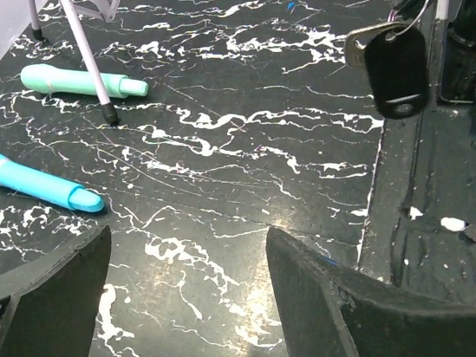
To back off from the metal key at (367, 34), should the gripper head left or right in the camera's view?
Left
Which side edge, right or left, could the dark tag at (395, 62) reach with the shorter sideways trip?
Right
If you swept your gaze across the photo from one side edge to the other, which edge, right or left, should you start from to reach the dark tag at (395, 62) as late as possible?
Left
To nudge the metal key at (367, 34) with the gripper, which way should the gripper head, left or right, from the camera's view?
Right
